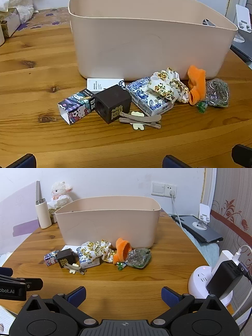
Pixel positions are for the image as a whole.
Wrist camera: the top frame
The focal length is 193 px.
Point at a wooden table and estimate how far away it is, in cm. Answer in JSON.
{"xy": [9, 85], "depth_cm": 32.0}
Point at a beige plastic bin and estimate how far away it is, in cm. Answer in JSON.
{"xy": [141, 44], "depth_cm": 25.8}
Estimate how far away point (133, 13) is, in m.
0.41
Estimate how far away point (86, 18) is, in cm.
22.9
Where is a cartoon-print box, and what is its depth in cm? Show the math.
Pixel: (76, 106)
Opposite edges: (61, 116), (93, 97)
Apparent span = √((93 - 61)² + (116 - 97)²) = 37 px
True span ≈ 5.0 cm
Distance = focal length × true span / apparent span = 193 × 5.0 / 37 = 26.1 cm
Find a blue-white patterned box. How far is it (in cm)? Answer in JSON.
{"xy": [151, 101], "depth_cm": 25.8}
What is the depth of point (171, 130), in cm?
25.2
